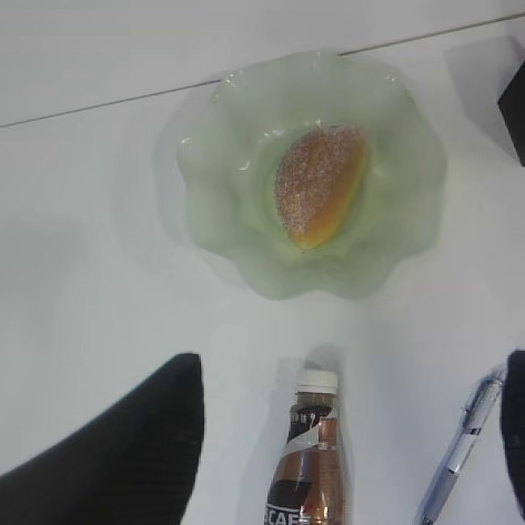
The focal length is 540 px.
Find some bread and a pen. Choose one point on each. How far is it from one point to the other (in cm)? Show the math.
Bread: pixel (319, 171), depth ≈ 42.7 cm
Pen: pixel (484, 395), depth ≈ 45.4 cm
Gap across the image ≈ 22.7 cm
Depth gap = 45.4 − 42.7 = 2.7 cm
Distance = √(gap across the image² + depth gap²) = √(22.7² + 2.7²) = 22.9 cm
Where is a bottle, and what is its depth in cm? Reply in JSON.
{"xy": [304, 501], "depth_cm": 37.9}
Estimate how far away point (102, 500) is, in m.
0.074
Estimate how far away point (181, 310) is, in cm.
46.0
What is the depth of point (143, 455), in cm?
8.8
